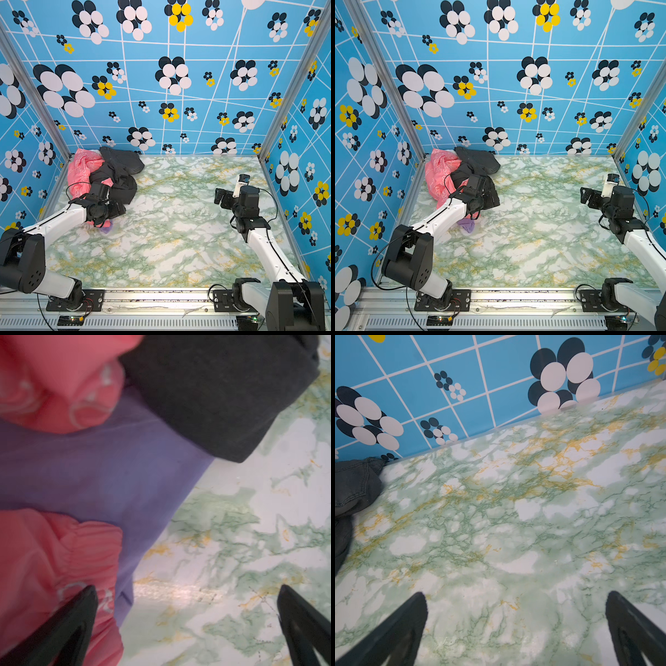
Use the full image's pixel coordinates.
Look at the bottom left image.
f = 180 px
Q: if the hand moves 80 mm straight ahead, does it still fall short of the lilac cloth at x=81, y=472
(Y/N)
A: N.
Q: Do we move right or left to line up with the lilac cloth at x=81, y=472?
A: Left.
